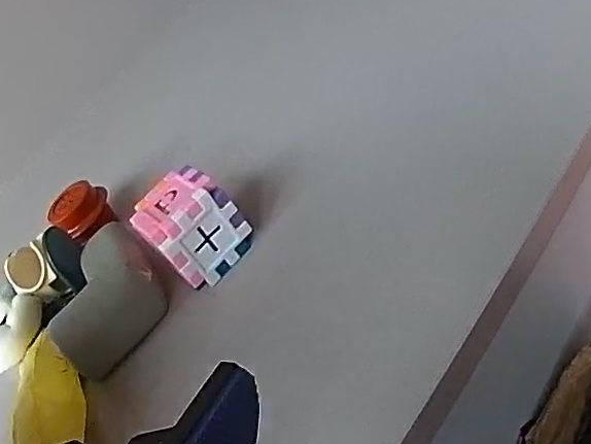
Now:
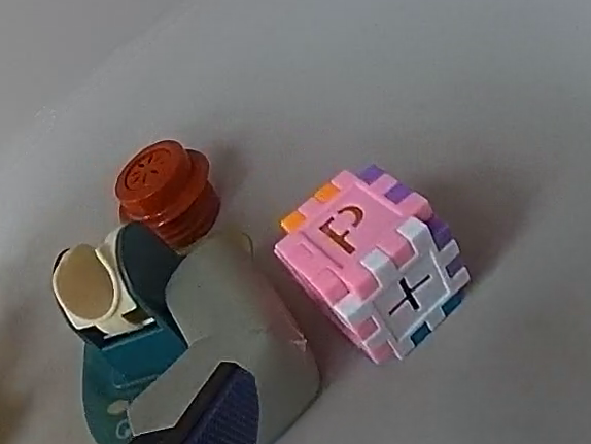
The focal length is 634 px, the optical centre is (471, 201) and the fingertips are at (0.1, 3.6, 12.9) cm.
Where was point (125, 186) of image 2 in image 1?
[53, 213]
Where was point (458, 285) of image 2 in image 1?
[244, 234]
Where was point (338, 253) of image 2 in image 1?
[160, 216]
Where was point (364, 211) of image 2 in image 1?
[178, 191]
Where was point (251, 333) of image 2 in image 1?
[118, 269]
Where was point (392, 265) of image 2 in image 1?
[187, 216]
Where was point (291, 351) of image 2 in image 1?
[141, 279]
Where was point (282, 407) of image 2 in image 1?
[139, 321]
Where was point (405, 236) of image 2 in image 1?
[194, 199]
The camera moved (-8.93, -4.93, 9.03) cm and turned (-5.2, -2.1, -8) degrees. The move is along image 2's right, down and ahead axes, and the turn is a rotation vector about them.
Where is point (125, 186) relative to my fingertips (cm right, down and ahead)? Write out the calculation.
Match in image 1: (53, 213)
Lens distortion: too large to triangulate
Depth by eye ≈ 22.8 cm
Right of the camera ≈ -13.9 cm
Down from the camera ≈ -0.6 cm
From the fingertips = (right, down, depth) - fingertips = (-13.9, -0.6, 22.8) - (0.1, 3.6, 12.9) = (-14.0, -4.2, 9.9) cm
Between the fingers? no
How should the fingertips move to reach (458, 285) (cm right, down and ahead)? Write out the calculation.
Match in image 1: (244, 234)
Lens distortion: too large to triangulate
Depth by eye ≈ 19.0 cm
Right of the camera = (x - centre x) × depth / focal length = (458 - 471) × 19.0 / 634 = -0.4 cm
Down from the camera = (y - centre y) × depth / focal length = (285 - 201) × 19.0 / 634 = 2.5 cm
From the fingertips = (right, down, depth) - fingertips = (-0.4, 2.5, 19.0) - (0.1, 3.6, 12.9) = (-0.5, -1.1, 6.1) cm
Between the fingers? no
